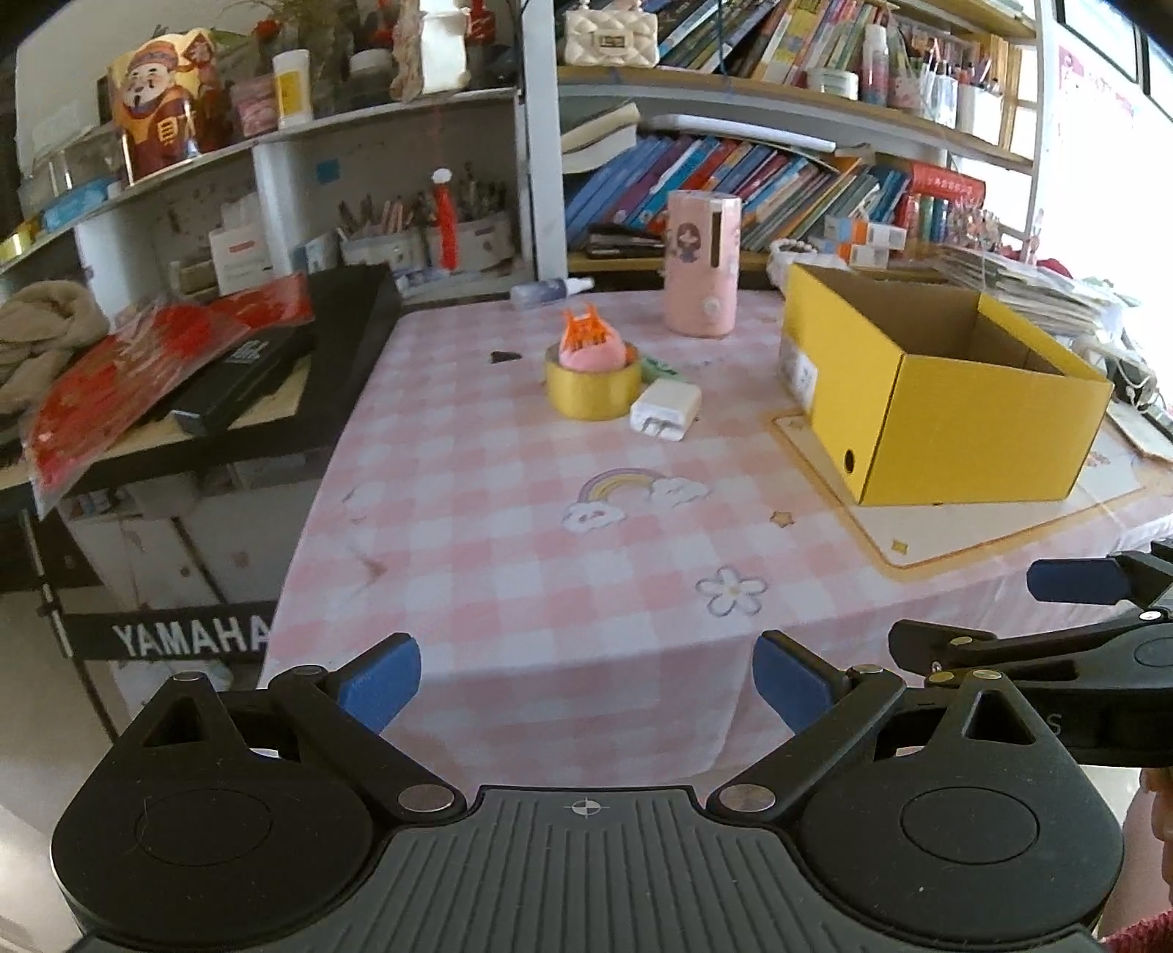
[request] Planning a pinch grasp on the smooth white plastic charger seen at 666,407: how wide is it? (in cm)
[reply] I'd estimate 4.8 centimeters.
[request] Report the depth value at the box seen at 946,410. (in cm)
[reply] Close to 30.2 centimeters.
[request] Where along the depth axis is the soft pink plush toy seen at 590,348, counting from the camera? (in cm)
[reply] Approximately 41.9 centimeters.
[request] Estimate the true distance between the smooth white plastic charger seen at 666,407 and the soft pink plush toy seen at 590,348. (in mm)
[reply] Roughly 76 millimeters in a straight line.
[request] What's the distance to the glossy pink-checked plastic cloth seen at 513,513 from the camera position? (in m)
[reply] I'd estimate 0.358 meters.
